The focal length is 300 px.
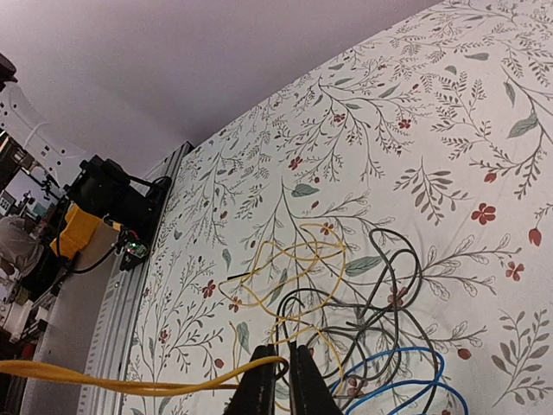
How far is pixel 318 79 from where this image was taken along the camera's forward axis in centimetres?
43.4

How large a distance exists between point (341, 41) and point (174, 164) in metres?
0.420

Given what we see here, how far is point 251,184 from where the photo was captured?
351 mm

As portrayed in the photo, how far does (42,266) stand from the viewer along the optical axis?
2.094 metres

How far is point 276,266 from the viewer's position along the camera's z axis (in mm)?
247

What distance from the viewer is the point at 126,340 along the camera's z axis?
0.313m

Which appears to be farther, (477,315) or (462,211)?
(462,211)

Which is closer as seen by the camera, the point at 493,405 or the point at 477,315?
the point at 493,405

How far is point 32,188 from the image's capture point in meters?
2.866

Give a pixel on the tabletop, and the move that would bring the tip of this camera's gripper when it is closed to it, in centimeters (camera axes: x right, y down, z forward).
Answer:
(449, 104), offset (16.1, -14.8, 14.2)

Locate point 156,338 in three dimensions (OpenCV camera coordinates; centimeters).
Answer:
(-13.2, 14.5, 28.2)

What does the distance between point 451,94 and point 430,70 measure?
0.201ft

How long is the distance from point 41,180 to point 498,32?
14.241 feet

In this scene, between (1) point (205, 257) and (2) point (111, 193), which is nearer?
(1) point (205, 257)

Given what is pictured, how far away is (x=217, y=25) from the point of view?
46.7 cm

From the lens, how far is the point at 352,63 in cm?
40.1

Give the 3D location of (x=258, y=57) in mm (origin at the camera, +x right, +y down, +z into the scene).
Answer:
(-36, -283, 514)

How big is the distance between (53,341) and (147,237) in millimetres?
388
